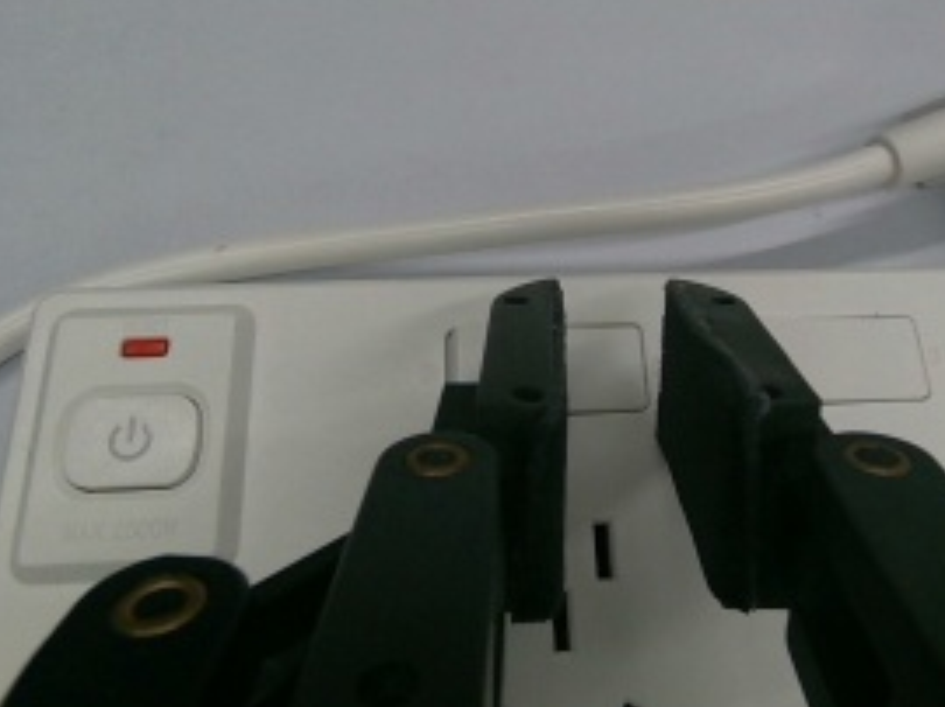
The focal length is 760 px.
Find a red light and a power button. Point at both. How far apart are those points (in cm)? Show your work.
Red light: at (141, 348), depth: about 11.0 cm
Power button: at (131, 432), depth: about 10.5 cm
Difference across the image: about 1.2 cm
Depth difference = 11.0 - 10.5 = 0.5 cm
Total distance = sqrt(difference across the image^2 + depth difference^2) = sqrt(1.2^2 + 0.5^2) = 1.3 cm
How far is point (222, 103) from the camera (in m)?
0.157
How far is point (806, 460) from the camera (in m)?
0.074
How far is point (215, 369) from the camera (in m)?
0.109
